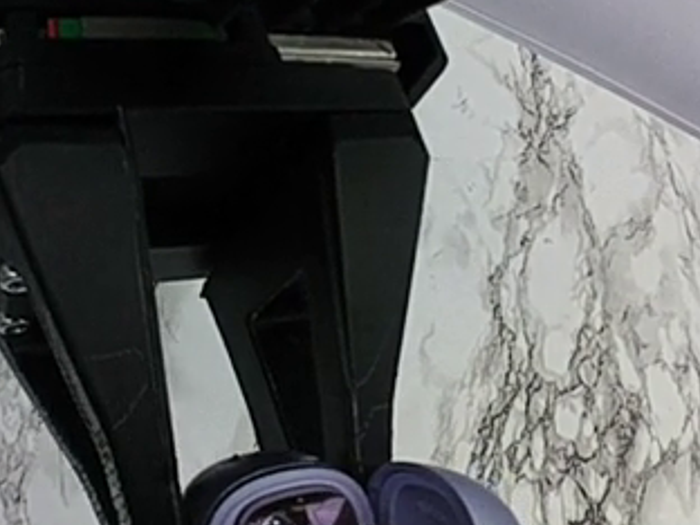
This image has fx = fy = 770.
Between the point at 665,39 and the point at 167,151, which is nearer the lens?
A. the point at 167,151 B. the point at 665,39
A. the point at 167,151
Would the point at 492,99 be farther from the viewpoint than the point at 306,261?
A. Yes B. No
A. Yes
Compare the depth of the point at 310,236 and the point at 517,436; which is closer to the camera?
A. the point at 310,236 B. the point at 517,436
A. the point at 310,236
From the camera, how far is the point at 281,395?
A. 0.069m B. 0.214m C. 0.100m D. 0.147m
D. 0.147m
